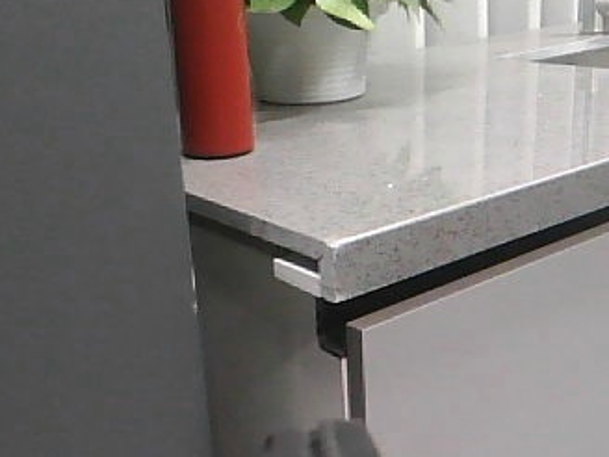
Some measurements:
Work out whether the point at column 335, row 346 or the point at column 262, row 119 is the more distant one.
the point at column 262, row 119
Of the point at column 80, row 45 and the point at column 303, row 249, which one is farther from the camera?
the point at column 303, row 249
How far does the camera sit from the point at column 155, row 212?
about 499 millimetres
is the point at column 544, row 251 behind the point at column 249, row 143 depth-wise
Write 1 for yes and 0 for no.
0
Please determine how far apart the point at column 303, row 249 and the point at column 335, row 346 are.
about 75 millimetres
